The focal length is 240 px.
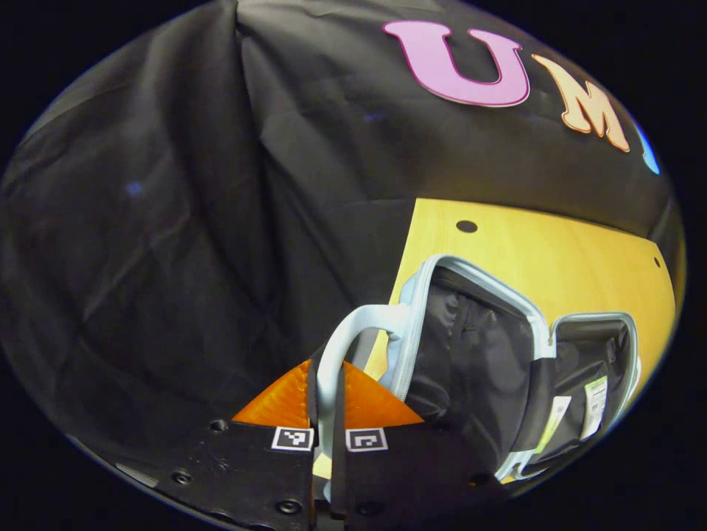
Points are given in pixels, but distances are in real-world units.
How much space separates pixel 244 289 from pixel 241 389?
0.294 metres

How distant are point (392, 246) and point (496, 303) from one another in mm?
540

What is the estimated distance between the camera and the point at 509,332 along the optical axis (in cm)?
26.0

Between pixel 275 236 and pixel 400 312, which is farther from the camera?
pixel 275 236

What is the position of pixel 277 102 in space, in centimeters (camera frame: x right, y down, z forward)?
(-18.4, -48.5, 45.2)

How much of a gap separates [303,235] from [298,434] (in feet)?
2.203

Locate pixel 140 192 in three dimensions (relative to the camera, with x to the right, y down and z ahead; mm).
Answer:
(-353, -144, 255)

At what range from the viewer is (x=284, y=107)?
1.520 feet

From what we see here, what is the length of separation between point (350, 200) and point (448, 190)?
28.9 cm

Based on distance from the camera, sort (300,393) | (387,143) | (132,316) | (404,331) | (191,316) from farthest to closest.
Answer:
(387,143) → (191,316) → (132,316) → (404,331) → (300,393)

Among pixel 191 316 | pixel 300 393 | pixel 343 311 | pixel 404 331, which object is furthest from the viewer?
pixel 343 311

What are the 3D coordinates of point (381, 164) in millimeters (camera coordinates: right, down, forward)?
(79, -309, 579)

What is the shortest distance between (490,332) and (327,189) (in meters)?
0.575

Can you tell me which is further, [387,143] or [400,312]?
[387,143]

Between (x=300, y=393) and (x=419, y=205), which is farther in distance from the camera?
(x=419, y=205)

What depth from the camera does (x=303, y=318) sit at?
0.730m

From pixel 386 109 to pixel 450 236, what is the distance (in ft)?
1.233

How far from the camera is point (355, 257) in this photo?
82.5 centimetres

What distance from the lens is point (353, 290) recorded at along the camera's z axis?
3.005 ft

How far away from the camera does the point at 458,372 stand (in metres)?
0.252

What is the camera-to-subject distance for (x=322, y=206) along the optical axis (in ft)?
2.228

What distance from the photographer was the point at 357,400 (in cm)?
9.5

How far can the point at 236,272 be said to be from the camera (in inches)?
18.61
